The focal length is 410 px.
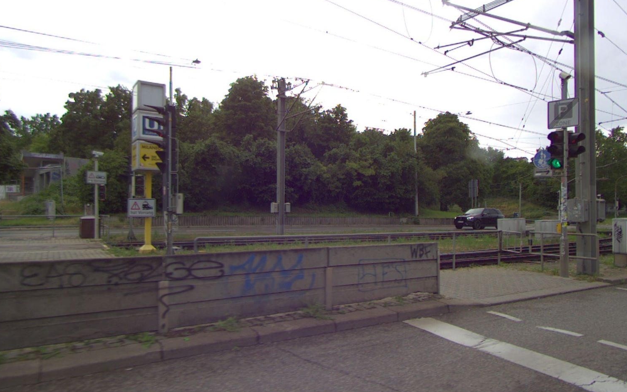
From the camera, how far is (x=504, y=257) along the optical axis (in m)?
12.9

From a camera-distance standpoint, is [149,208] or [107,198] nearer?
[149,208]

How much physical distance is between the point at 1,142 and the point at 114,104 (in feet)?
81.8

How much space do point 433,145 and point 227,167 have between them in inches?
1321

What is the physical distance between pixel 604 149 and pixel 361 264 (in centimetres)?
8350

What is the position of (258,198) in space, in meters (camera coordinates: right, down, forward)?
(-4.48, 0.23, 33.27)

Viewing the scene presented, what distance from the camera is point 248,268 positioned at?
4754 millimetres

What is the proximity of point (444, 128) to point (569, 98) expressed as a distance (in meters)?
49.6

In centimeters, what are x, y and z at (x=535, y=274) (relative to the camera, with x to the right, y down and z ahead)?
(470, 160, 900)

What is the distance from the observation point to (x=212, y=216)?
1123 inches

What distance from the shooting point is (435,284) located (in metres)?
6.50

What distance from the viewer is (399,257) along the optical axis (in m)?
6.11

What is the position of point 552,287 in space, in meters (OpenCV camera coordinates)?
(4.30, 1.59, 7.63)

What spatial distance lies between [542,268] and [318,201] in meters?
28.1

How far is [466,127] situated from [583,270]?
57767 millimetres

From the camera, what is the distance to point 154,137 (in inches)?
387

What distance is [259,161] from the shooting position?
1221 inches

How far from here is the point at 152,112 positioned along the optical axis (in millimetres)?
9772

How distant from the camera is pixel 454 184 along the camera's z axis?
175 feet

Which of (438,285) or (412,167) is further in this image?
(412,167)

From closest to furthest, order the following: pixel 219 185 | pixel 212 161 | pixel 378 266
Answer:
pixel 378 266 < pixel 212 161 < pixel 219 185

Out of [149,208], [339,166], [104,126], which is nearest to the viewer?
[149,208]

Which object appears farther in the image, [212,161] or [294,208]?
[294,208]
